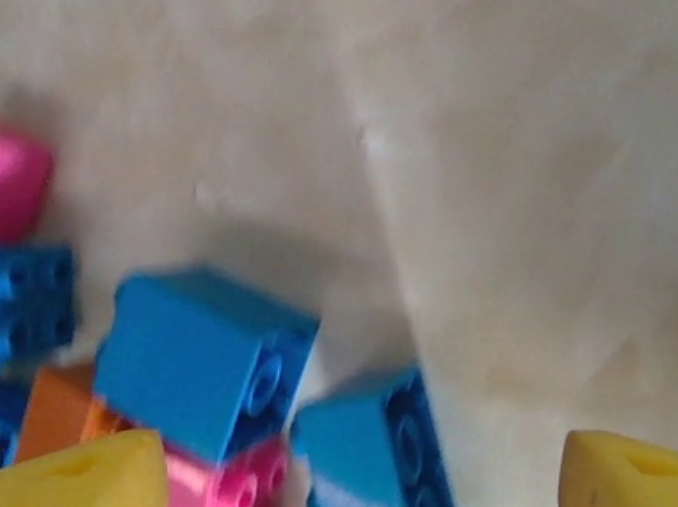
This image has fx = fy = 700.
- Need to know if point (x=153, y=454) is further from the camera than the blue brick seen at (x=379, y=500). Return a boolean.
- false
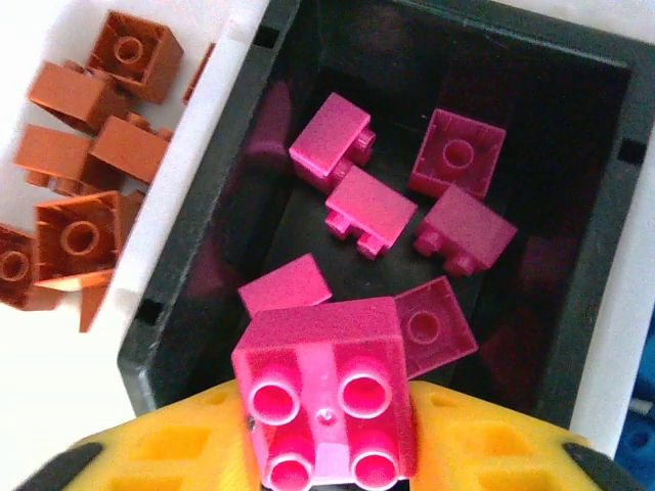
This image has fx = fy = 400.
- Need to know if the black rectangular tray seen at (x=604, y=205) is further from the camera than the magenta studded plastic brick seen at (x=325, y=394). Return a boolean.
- true
